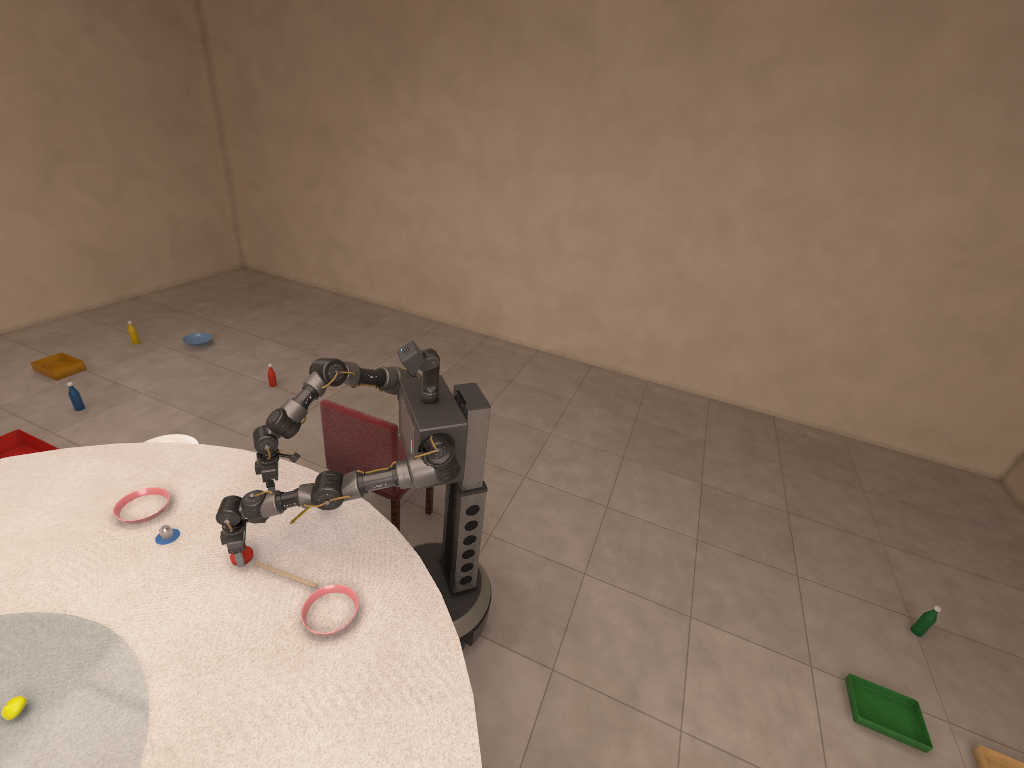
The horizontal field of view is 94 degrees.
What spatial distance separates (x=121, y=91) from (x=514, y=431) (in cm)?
495.4

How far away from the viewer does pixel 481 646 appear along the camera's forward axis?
2.320 meters

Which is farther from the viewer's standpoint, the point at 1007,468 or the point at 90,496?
the point at 1007,468

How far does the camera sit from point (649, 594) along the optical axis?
2.684 m

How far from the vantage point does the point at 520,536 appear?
293.7 centimetres

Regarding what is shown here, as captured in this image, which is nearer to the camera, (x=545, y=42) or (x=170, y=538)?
(x=170, y=538)

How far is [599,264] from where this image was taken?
4.555 metres

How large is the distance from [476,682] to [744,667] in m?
1.339

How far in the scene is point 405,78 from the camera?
4485mm

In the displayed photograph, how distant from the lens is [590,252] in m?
4.538

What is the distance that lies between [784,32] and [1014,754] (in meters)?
4.338

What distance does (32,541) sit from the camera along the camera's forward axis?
5.278ft

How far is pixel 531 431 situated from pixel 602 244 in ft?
6.277

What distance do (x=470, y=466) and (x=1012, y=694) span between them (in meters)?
3.024

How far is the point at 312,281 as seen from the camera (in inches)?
236.94

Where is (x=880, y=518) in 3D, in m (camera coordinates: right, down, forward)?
(2.675, 0.976, 3.464)

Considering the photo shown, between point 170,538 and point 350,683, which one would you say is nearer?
point 350,683

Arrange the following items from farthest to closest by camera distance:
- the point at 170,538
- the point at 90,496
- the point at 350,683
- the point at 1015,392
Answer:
the point at 1015,392
the point at 90,496
the point at 170,538
the point at 350,683

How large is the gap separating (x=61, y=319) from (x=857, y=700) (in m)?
6.766

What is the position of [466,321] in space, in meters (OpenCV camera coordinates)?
(-0.515, -0.708, 5.406)

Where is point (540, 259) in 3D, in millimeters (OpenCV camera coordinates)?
(284, -1241, 4756)

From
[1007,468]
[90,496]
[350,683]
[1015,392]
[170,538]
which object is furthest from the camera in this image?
[1007,468]

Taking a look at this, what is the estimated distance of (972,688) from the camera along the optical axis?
242.4 centimetres
